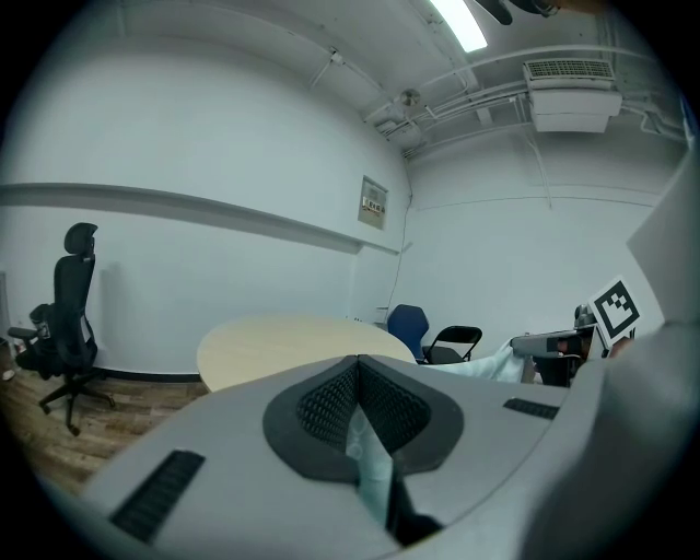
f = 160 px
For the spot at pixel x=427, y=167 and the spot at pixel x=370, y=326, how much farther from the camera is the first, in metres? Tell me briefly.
By about 0.82 m.
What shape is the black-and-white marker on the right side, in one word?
Square
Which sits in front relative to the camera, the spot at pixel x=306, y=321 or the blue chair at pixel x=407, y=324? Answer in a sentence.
The spot at pixel x=306, y=321 is in front.
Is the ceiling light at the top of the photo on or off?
The ceiling light is on.
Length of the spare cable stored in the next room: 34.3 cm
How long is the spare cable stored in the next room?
The spare cable is 34.3 cm long.
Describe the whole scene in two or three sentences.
This is a wide fisheye view of a room with pale walls, a wood-look floor and exposed pipes near the ceiling. A light-coloured table stands in the middle, with several chairs around the room. In the foreground, a grey gripper with dark textured fingers is holding a piece of pale bluish material.
